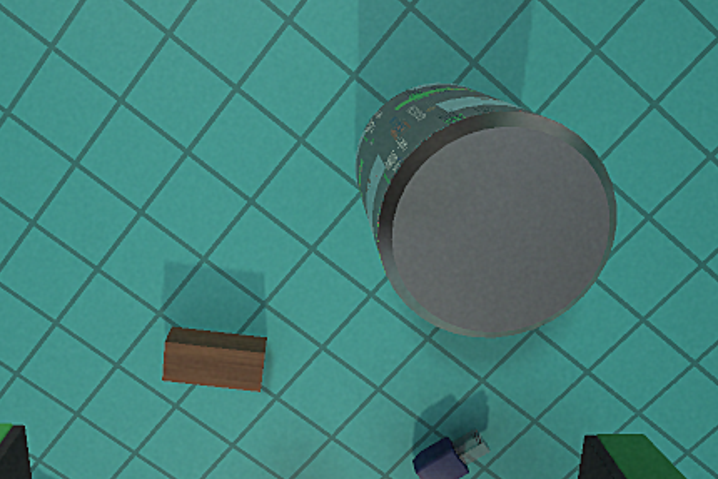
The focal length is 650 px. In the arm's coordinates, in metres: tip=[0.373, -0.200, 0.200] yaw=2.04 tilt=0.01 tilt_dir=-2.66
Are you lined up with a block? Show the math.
Block: at (214, 359)
Where the gripper would land: (305, 173)
Offset right in the picture ≈ -0.043 m
Offset up in the picture ≈ -0.090 m
Picture right, in the arm's axes = (cos(yaw), sin(yaw)) = (cos(2.04), sin(2.04)) = (-0.452, 0.892)
Picture up, in the arm's axes = (-sin(yaw), cos(yaw)) = (-0.892, -0.452)
Move = offset right · picture right + offset up · picture up = -0.043 · (-0.452, 0.892) + (-0.090) · (-0.892, -0.452) = (0.100, 0.002) m
Target = tip + move = (0.373, -0.200) + (0.100, 0.002) = (0.473, -0.198) m
Distance to move = √(0.100² + 0.002²) = 0.100 m
Lined up (within 0.02 m)? 0.100 ≥ 0.02, so no
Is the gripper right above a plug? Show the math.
Plug: at (448, 459)
Where the gripper would land: (305, 173)
Offset right in the picture ≈ 0.074 m
Offset up in the picture ≈ -0.148 m
Picture right, in the arm's axes = (cos(yaw), sin(yaw)) = (cos(2.04), sin(2.04)) = (-0.452, 0.892)
Picture up, in the arm's axes = (-sin(yaw), cos(yaw)) = (-0.892, -0.452)
Move = offset right · picture right + offset up · picture up = 0.074 · (-0.452, 0.892) + (-0.148) · (-0.892, -0.452) = (0.099, 0.133) m
Target = tip + move = (0.373, -0.200) + (0.099, 0.133) = (0.472, -0.067) m
Distance to move = √(0.099² + 0.133²) = 0.166 m
Lined up (within 0.02 m)? 0.166 ≥ 0.02, so no
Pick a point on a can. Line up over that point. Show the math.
Can: at (483, 209)
Where the gripper would land: (305, 173)
Offset right in the picture ≈ 0.054 m
Offset up in the picture ≈ 0.013 m, ignoring height (the point only appears below the landing spot because of the viewpoint)
Picture right, in the arm's axes = (cos(yaw), sin(yaw)) = (cos(2.04), sin(2.04)) = (-0.452, 0.892)
Picture up, in the arm's axes = (-sin(yaw), cos(yaw)) = (-0.892, -0.452)
Move = offset right · picture right + offset up · picture up = 0.054 · (-0.452, 0.892) + 0.013 · (-0.892, -0.452) = (-0.036, 0.042) m
Target = tip + move = (0.373, -0.200) + (-0.036, 0.042) = (0.337, -0.158) m
Distance to move = √((-0.036)² + 0.042²) = 0.055 m
Lined up already (within 0.02 m)? 0.055 ≥ 0.02, so no
